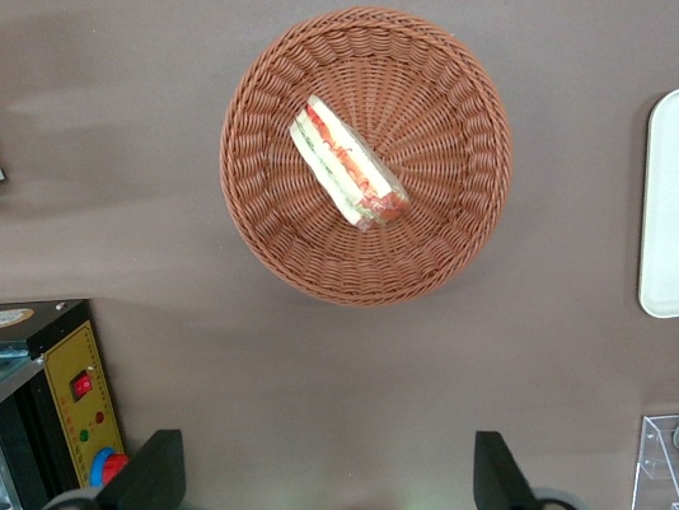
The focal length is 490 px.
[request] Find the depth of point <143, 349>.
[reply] ~63 cm
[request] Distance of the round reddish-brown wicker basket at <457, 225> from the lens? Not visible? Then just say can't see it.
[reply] ~54 cm
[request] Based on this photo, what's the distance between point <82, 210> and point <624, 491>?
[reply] ~80 cm
